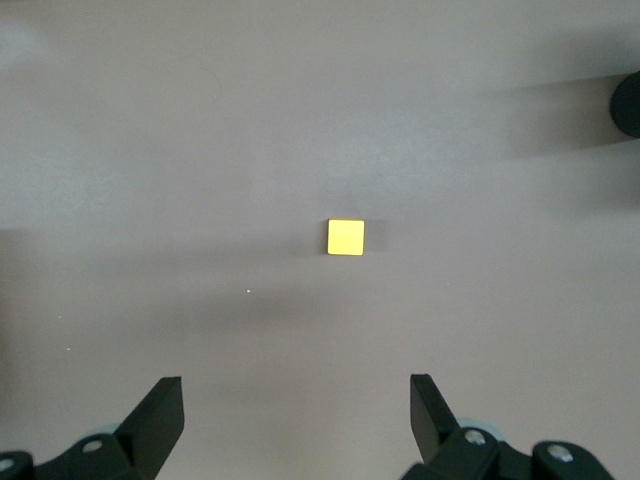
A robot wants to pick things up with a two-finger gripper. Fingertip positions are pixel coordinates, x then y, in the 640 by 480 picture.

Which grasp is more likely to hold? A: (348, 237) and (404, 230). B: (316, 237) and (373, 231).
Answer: B

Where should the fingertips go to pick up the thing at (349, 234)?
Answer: [[321, 234], [367, 236]]

